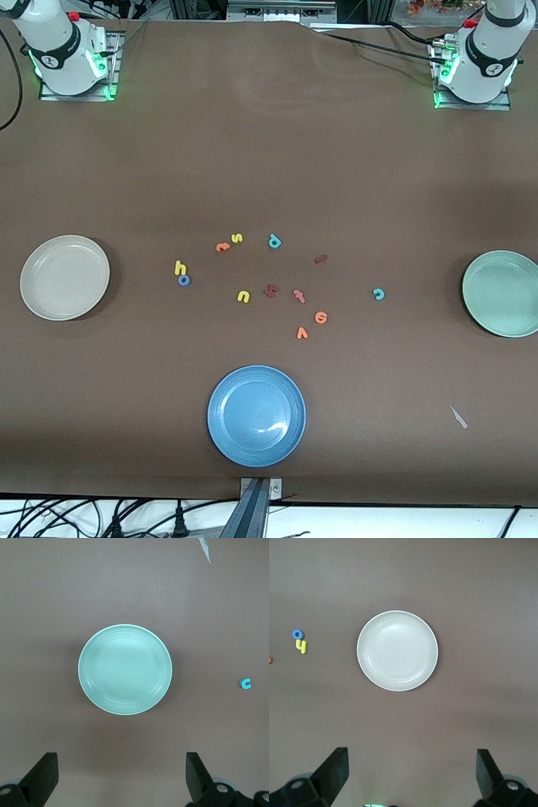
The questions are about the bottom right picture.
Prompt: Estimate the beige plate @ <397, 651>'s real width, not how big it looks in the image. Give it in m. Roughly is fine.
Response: 0.20 m

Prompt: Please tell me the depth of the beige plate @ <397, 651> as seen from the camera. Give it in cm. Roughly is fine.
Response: 55 cm

